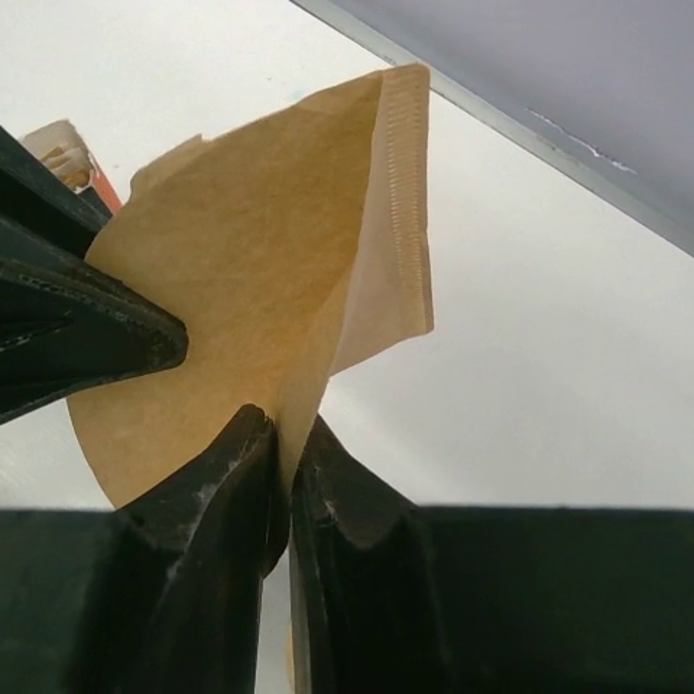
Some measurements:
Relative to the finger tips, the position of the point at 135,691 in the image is lower.
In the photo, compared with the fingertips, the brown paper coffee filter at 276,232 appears higher.
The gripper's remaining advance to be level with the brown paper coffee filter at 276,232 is 1.2 cm.
